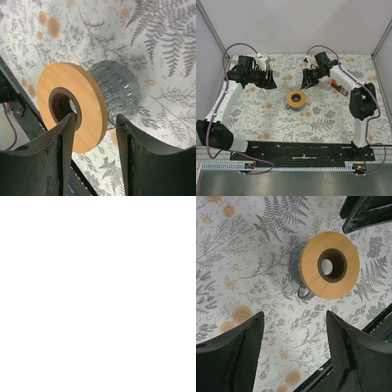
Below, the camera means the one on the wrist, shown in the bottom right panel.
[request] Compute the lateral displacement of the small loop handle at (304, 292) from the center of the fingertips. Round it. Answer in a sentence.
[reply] Lining my fingers up with the small loop handle at (304, 292) takes a sideways move of 2 cm to the right.
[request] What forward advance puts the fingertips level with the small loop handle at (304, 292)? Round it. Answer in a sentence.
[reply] The along-axis distance from the fingertips to the small loop handle at (304, 292) works out to 17 cm.
